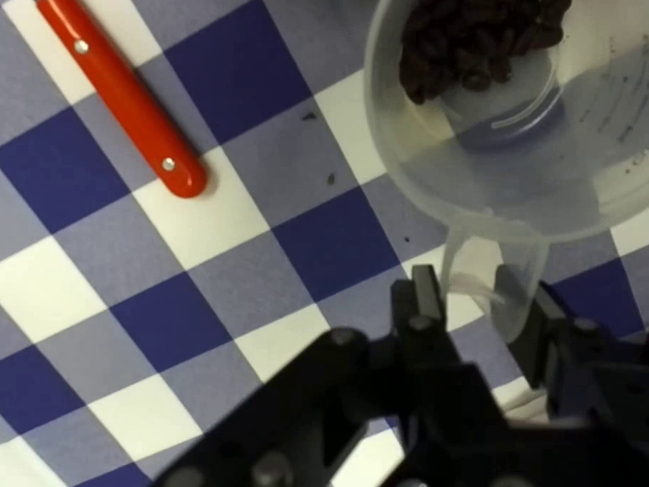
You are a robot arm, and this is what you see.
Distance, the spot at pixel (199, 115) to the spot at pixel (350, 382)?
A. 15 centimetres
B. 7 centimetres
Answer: A. 15 centimetres
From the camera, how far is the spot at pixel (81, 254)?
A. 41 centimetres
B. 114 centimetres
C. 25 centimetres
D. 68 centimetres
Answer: C. 25 centimetres
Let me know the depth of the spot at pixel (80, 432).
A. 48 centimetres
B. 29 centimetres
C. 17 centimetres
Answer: B. 29 centimetres
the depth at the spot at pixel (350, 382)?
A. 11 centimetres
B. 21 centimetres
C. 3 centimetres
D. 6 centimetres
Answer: A. 11 centimetres
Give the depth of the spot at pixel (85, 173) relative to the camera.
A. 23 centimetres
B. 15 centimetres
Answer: A. 23 centimetres
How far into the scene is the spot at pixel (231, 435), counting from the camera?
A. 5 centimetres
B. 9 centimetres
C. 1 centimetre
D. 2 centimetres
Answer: B. 9 centimetres
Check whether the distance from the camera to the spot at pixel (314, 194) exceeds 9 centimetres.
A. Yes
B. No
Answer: A. Yes
